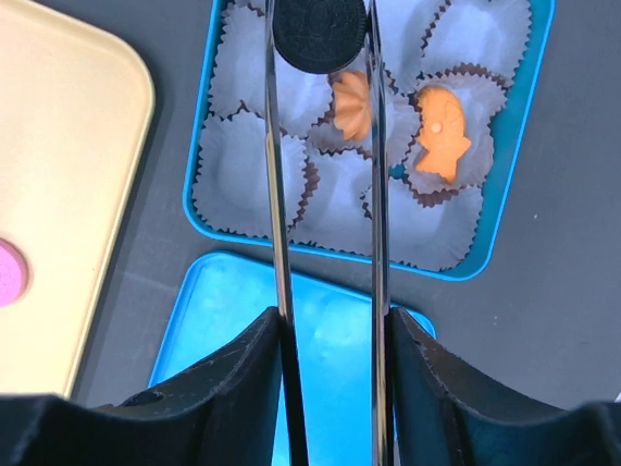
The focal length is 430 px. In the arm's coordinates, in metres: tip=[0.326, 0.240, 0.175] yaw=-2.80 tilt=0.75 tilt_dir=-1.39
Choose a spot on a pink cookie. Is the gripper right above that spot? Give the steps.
Pink cookie: at (13, 266)
Where the gripper would land: (306, 257)
Offset right in the picture ≈ -0.186 m
Offset up in the picture ≈ -0.003 m
Picture right, in the arm's axes = (cos(yaw), sin(yaw)) = (cos(-2.80), sin(-2.80)) = (-0.942, -0.335)
Picture up, in the arm's axes = (-sin(yaw), cos(yaw)) = (0.335, -0.942)
Move = offset right * picture right + offset up * picture up = -0.186 * (-0.942, -0.335) + (-0.003) * (0.335, -0.942) = (0.174, 0.065) m
Target = tip + move = (0.326, 0.240) + (0.174, 0.065) = (0.500, 0.305) m
Length of the move = sqrt(0.174^2 + 0.065^2) = 0.186 m
Lined up (within 0.02 m)? 0.186 >= 0.02, so no
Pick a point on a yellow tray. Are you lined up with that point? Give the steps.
Yellow tray: at (76, 86)
Where the gripper would land: (306, 257)
Offset right in the picture ≈ -0.141 m
Offset up in the picture ≈ 0.107 m
Picture right, in the arm's axes = (cos(yaw), sin(yaw)) = (cos(-2.80), sin(-2.80)) = (-0.942, -0.335)
Picture up, in the arm's axes = (-sin(yaw), cos(yaw)) = (0.335, -0.942)
Move = offset right * picture right + offset up * picture up = -0.141 * (-0.942, -0.335) + 0.107 * (0.335, -0.942) = (0.169, -0.054) m
Target = tip + move = (0.326, 0.240) + (0.169, -0.054) = (0.495, 0.186) m
Length of the move = sqrt(0.169^2 + (-0.054)^2) = 0.177 m
Lined up (within 0.02 m)? 0.177 >= 0.02, so no
